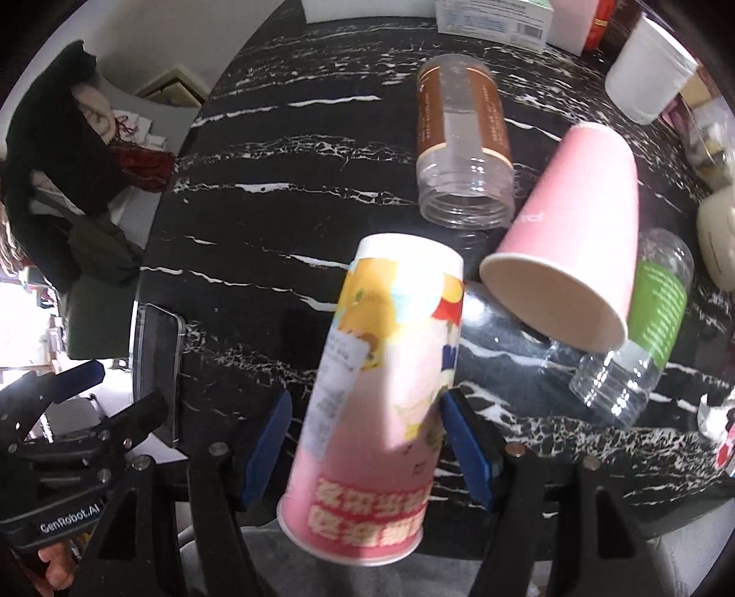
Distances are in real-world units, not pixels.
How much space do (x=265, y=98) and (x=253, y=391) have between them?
292 mm

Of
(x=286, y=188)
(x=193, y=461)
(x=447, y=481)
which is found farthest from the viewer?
(x=286, y=188)

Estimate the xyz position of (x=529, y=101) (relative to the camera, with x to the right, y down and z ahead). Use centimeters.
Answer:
(14.6, -19.3, 16.4)

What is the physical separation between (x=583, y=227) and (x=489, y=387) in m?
0.12

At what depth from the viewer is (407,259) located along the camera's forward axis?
0.397ft

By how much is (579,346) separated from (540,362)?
35 mm

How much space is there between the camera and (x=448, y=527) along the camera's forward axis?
17.2cm

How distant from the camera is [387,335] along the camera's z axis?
0.12 m

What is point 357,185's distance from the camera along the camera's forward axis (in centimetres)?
19.4

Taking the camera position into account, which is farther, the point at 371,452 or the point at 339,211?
the point at 339,211

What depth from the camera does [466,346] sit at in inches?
6.91

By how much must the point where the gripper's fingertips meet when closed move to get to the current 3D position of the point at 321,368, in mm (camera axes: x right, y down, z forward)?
(-22, -13, 1)

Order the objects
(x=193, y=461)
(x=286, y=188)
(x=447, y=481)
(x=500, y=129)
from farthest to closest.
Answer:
(x=286, y=188) → (x=447, y=481) → (x=500, y=129) → (x=193, y=461)

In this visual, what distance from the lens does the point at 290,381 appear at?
201mm

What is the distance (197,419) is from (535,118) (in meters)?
0.41

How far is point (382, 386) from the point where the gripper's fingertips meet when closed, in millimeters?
20

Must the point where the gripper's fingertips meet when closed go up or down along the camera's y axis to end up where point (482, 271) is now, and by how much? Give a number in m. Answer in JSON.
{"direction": "up", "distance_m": 0.061}

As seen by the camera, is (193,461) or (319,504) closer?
(193,461)

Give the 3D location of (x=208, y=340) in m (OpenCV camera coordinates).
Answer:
(-0.138, 0.020, 0.220)

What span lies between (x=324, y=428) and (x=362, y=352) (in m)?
0.04

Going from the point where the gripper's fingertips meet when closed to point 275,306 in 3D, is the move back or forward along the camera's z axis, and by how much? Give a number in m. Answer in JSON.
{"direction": "forward", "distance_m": 0.076}

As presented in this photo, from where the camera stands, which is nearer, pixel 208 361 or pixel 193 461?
pixel 193 461

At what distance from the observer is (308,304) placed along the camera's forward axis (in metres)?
0.20

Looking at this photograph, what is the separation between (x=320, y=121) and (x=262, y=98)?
9.6 cm

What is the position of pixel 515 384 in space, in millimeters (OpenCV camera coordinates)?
(100, 45, 167)

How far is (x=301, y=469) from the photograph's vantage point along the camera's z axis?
0.12m

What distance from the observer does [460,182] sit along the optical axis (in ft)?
0.42
